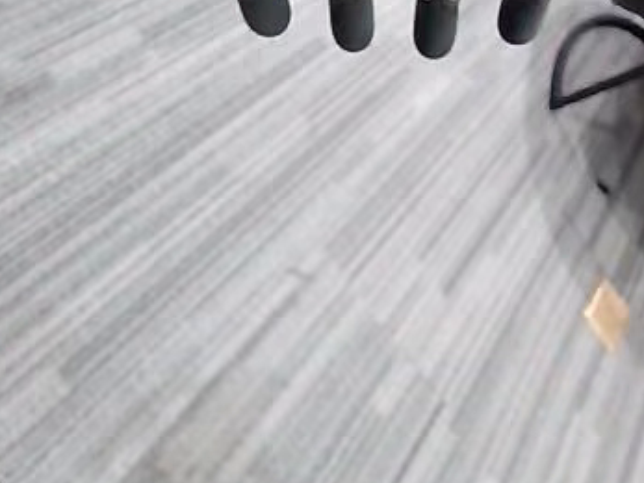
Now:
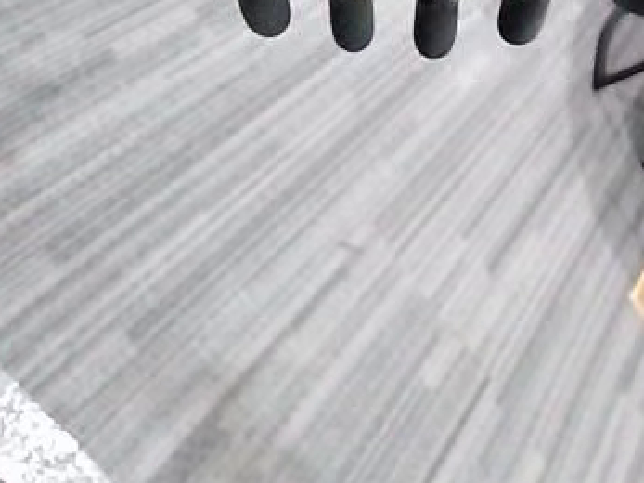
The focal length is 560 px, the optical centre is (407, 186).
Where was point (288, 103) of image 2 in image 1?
[237, 126]
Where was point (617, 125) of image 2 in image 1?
[573, 145]
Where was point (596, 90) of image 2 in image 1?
[553, 110]
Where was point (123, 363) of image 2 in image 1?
[54, 402]
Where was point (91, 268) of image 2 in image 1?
[21, 303]
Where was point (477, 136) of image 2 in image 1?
[433, 158]
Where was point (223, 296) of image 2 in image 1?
[165, 328]
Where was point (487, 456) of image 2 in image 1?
out of view
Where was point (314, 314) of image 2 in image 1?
[262, 344]
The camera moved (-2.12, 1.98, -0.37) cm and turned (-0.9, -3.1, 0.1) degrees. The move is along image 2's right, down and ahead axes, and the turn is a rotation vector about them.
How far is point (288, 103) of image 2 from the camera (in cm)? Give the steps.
Match in image 1: (237, 126)
Lens distortion: small
Corrected for the turn = (237, 126) rotated by (0.9, 3.1, -0.1) degrees = (269, 118)
Shift in x = 269 - 288 = -19 px
Pixels from centre = 269 - 407 = -138 px
Depth = (focal length * move right - pixels from centre * move ahead) / shift = (560 * (-2.12) - (-138) * (-0.37)) / (-19) = (-1187.2 - 51.06) / (-19) = -1238.26 / (-19) = 65.2 cm
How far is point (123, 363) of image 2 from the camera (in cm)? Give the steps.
Match in image 1: (54, 402)
Lens distortion: small
Corrected for the turn = (54, 402) rotated by (0.9, 3.1, -0.1) degrees = (97, 386)
Shift in x = 97 - 123 = -26 px
Pixels from centre = 97 - 407 = -310 px
Depth = (focal length * move right - pixels from centre * move ahead) / shift = (560 * (-2.12) - (-310) * (-0.37)) / (-26) = (-1187.2 - 114.7) / (-26) = -1301.9 / (-26) = 50.1 cm
